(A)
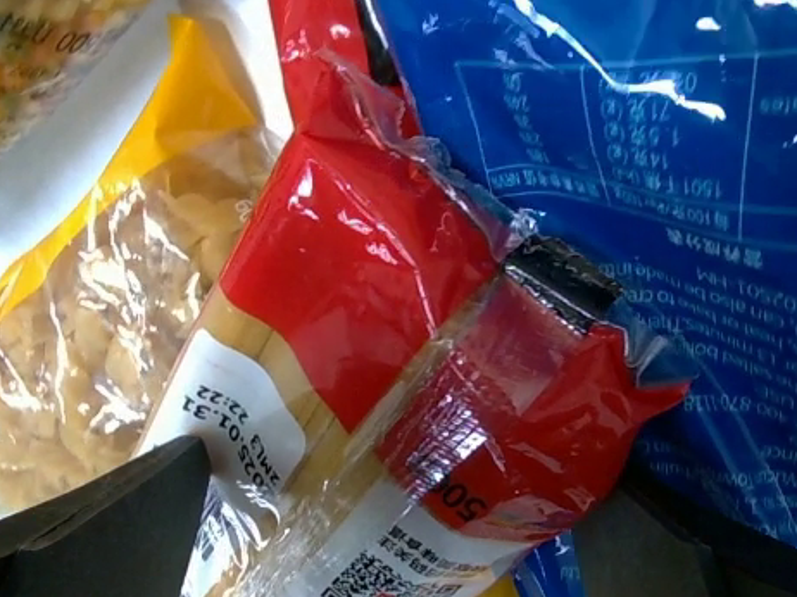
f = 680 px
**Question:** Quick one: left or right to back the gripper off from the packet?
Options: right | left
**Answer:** right

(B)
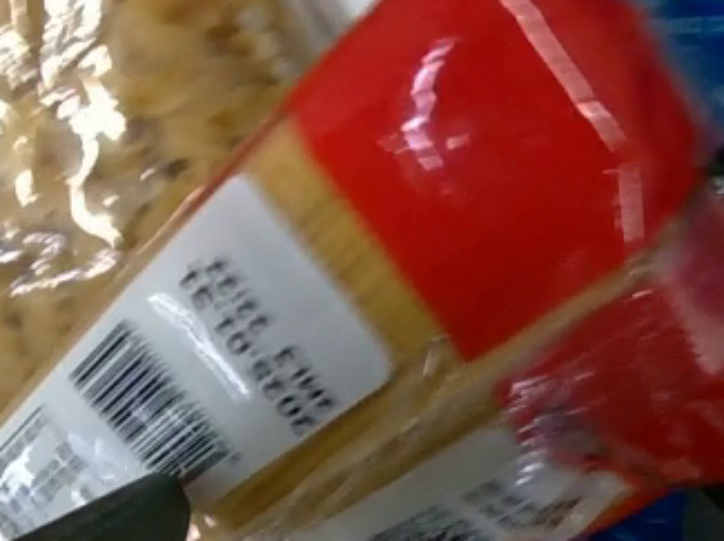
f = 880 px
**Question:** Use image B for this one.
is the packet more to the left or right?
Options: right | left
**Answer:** right

